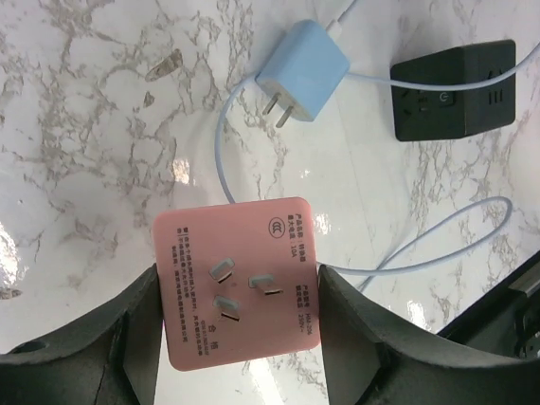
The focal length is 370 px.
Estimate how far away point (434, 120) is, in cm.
26.4
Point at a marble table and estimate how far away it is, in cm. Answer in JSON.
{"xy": [53, 142], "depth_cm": 19.0}
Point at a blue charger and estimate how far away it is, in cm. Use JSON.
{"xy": [301, 71], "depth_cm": 21.4}
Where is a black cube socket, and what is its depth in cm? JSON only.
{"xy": [454, 77], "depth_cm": 24.3}
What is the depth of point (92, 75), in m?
0.19
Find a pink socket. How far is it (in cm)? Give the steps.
Position in the image: (236, 282)
Opposite edges: (229, 205), (249, 360)
Size in the image = sqrt((249 - 229)**2 + (360 - 205)**2) = 156 px
Real size ~ 5.8 cm
Depth = focal length * real size / size in the image = 370 * 5.8 / 156 = 13.8 cm
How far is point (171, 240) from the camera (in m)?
0.13
